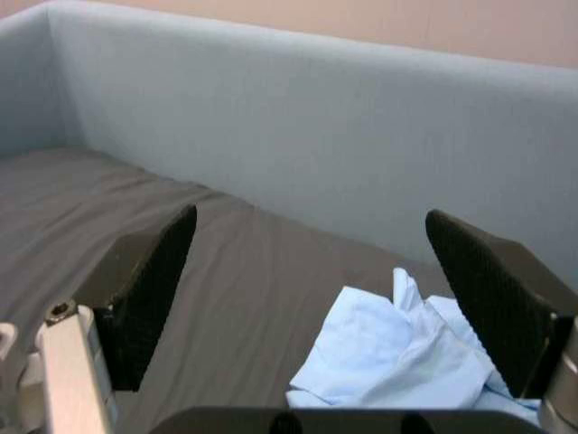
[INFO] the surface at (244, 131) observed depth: 0.816 m.
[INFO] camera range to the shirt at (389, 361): 0.396 m.
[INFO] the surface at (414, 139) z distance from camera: 0.683 m.
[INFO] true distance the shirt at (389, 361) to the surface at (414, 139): 0.434 m.
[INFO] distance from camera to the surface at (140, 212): 0.680 m.
